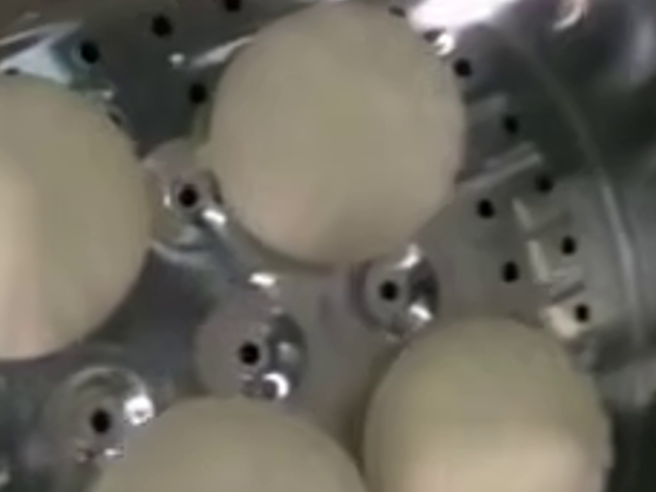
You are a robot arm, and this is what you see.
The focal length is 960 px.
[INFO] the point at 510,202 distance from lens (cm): 33.7
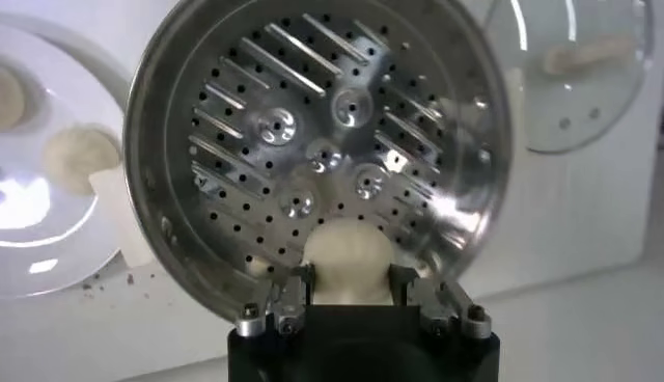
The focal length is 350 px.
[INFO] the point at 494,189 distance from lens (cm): 29.8
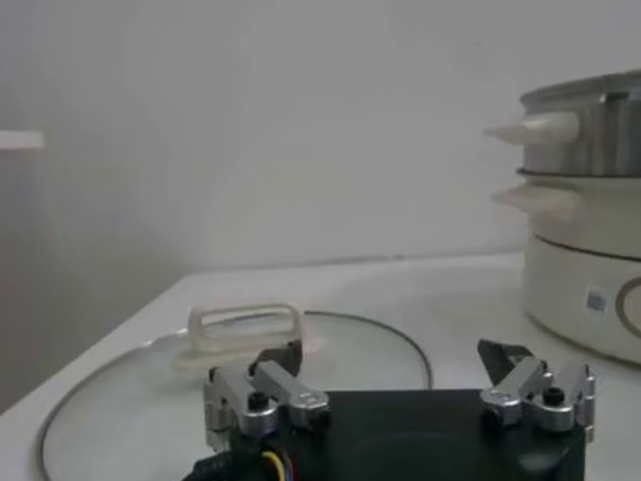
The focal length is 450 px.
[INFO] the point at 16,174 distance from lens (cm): 70.5
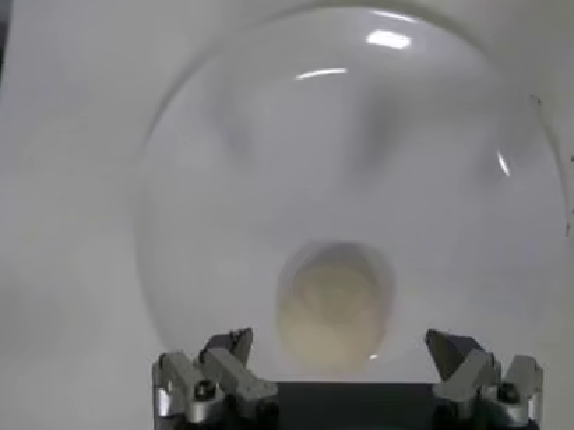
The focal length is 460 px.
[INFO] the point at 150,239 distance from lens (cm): 34.2
